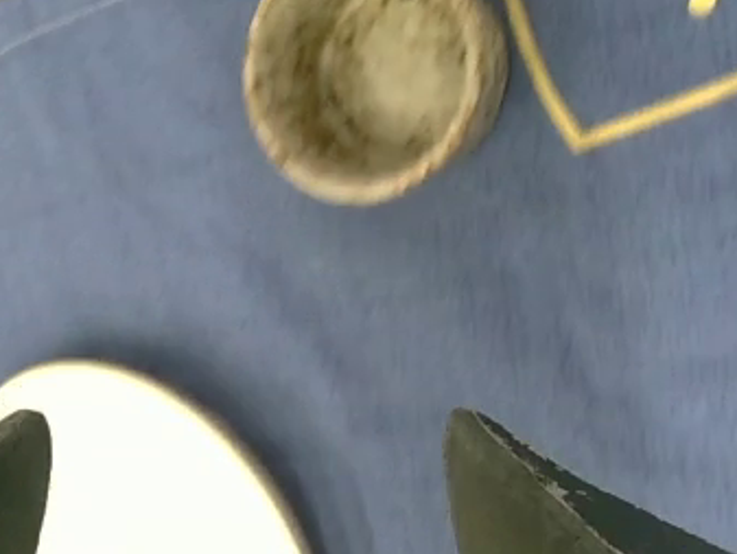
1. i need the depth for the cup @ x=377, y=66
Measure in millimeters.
274 mm
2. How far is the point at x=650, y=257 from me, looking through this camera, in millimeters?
252 mm
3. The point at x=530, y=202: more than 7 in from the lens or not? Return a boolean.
True
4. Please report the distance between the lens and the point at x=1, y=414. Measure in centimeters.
35.2 cm
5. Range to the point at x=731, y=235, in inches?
9.5 in
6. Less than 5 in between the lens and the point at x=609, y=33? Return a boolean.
False
